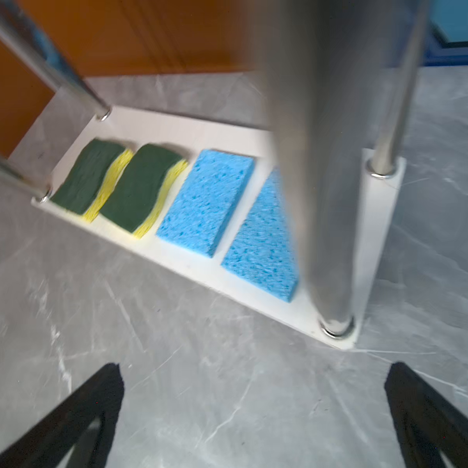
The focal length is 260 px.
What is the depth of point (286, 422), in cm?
26.4
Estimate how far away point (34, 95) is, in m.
0.70
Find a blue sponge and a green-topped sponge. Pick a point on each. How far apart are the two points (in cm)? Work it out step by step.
Blue sponge: at (193, 226), depth ≈ 29.4 cm
Green-topped sponge: at (133, 207), depth ≈ 31.6 cm
Difference in the image plane ≈ 8.1 cm
Depth difference = 31.6 − 29.4 = 2.2 cm
Total distance = √(difference in the image plane² + depth difference²) = √(8.1² + 2.2²) = 8.4 cm
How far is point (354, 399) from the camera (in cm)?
25.8
